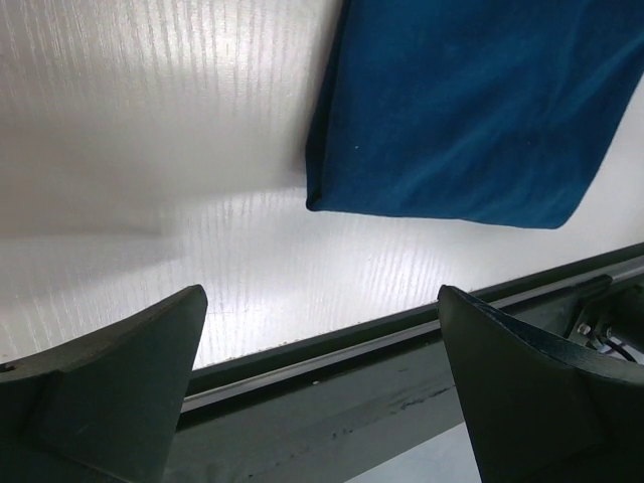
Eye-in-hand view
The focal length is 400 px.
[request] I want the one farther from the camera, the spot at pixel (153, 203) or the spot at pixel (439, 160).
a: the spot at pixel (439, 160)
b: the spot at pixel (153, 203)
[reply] a
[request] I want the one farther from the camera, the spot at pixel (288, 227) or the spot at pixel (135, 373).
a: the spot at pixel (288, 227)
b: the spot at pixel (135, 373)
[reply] a
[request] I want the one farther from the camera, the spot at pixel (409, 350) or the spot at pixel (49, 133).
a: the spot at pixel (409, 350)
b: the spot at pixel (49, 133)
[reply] a
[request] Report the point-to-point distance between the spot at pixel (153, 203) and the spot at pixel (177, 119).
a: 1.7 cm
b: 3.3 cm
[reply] b
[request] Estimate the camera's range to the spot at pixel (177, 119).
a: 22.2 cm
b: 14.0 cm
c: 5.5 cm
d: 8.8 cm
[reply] b
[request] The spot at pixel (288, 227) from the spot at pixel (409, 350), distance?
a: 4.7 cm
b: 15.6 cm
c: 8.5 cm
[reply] b
